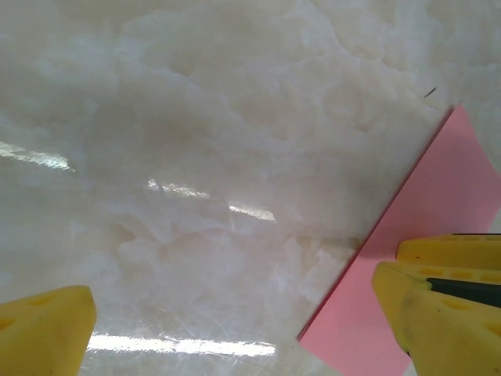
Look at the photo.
The pink paper sheet near 449,195 sits 194 mm from the gripper's fingertips.
